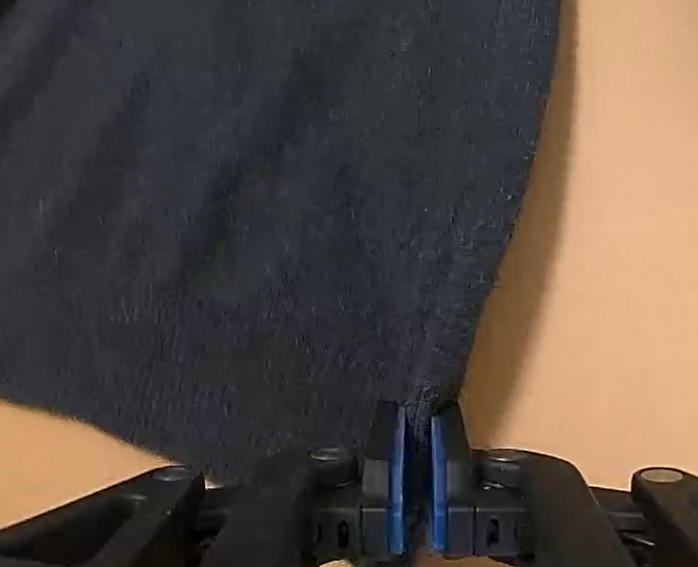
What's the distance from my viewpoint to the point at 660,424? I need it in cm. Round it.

The point at 660,424 sits about 19 cm away.

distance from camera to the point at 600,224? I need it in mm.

It's about 204 mm away.

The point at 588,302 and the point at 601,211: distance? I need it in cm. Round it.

Approximately 3 cm.

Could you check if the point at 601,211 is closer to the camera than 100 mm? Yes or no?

No

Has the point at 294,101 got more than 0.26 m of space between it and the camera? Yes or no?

No

